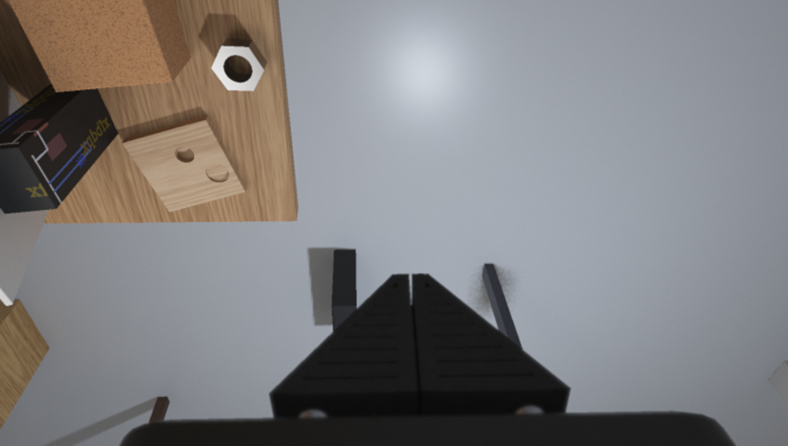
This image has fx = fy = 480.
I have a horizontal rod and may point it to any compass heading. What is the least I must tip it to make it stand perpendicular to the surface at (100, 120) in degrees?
0 deg

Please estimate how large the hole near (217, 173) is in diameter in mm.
23 millimeters

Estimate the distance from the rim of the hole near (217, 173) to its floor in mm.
3 millimeters

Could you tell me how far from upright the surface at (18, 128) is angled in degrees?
0 deg

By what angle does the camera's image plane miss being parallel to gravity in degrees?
52 deg

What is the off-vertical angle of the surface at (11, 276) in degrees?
16 deg

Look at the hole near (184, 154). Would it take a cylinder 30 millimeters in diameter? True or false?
false

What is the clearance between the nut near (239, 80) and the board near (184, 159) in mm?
44 millimeters

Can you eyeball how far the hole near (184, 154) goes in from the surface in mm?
9 millimeters

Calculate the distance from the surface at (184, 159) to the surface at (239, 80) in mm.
112 millimeters

